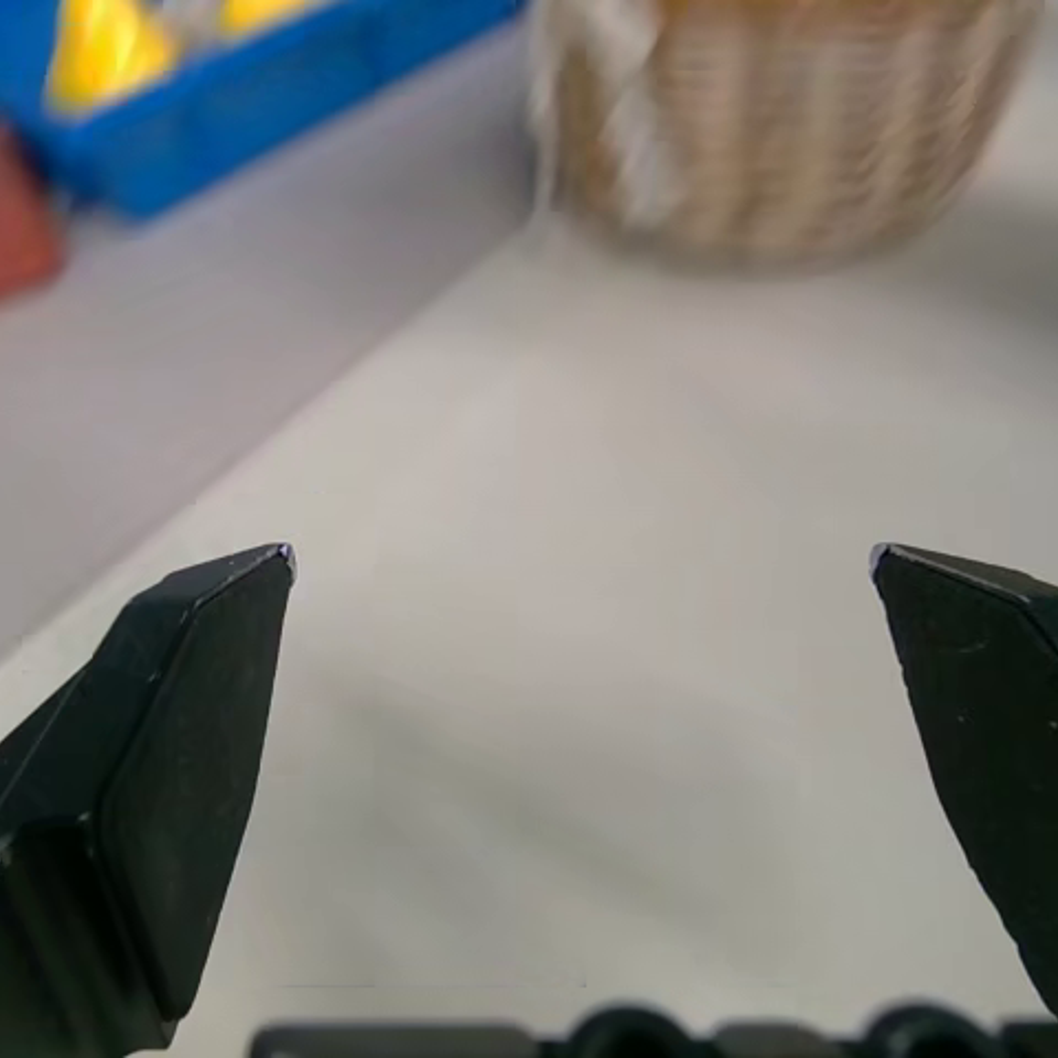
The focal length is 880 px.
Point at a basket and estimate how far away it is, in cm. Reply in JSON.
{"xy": [781, 133], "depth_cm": 29.7}
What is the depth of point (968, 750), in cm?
8.4
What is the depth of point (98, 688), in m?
0.07
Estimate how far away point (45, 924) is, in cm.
5.9
